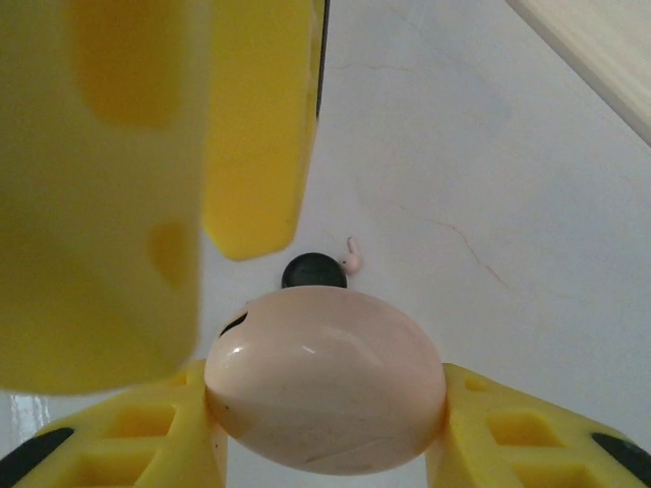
Question: What's the camera's distance to point (584,26)?
A) 29.2 centimetres
B) 50.1 centimetres
C) 17.0 centimetres
D) 86.0 centimetres
Answer: B) 50.1 centimetres

Question: At what distance from the camera does point (526,437) appear?
A) 11.3 centimetres
B) 7.0 centimetres
Answer: B) 7.0 centimetres

Question: I need the depth offset of point (338,31) relative to point (317,399), please.
A) 40.1 centimetres
B) 69.5 centimetres
C) 120.3 centimetres
Answer: A) 40.1 centimetres

